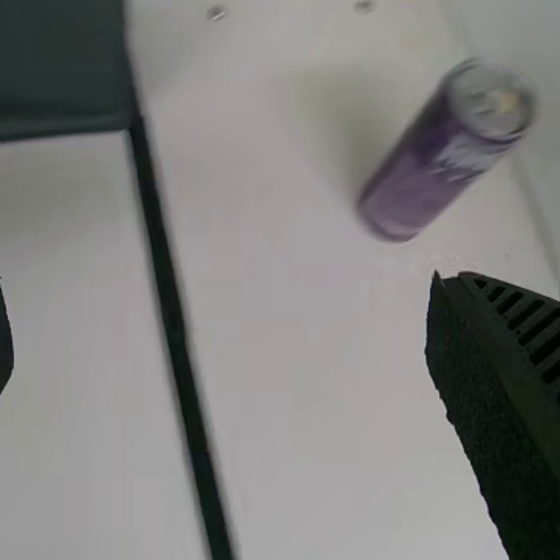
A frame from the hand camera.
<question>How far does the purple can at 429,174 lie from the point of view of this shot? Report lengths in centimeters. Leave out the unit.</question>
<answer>38.6</answer>
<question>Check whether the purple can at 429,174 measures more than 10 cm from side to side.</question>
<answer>Nope</answer>
